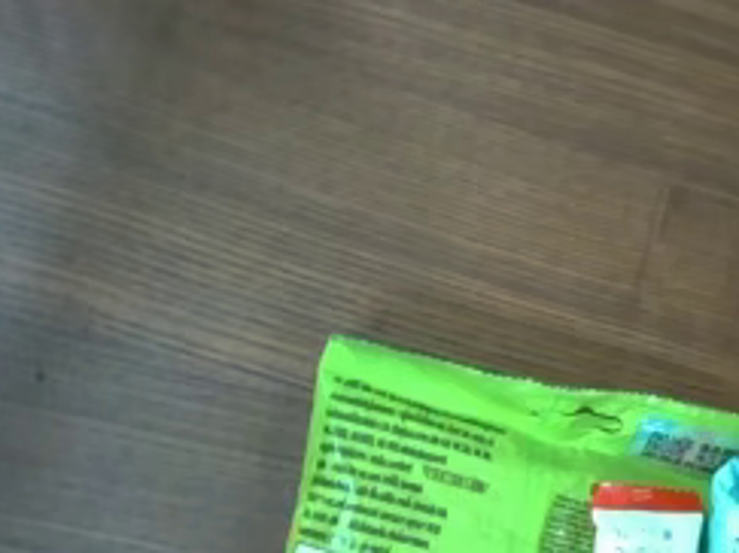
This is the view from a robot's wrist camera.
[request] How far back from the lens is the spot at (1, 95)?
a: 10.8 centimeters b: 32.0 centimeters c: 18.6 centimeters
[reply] b
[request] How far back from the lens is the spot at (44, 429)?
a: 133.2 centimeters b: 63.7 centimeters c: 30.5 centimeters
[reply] c
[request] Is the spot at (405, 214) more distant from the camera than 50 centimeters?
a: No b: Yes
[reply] a
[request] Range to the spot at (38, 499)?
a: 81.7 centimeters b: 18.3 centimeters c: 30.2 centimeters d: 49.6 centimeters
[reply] c
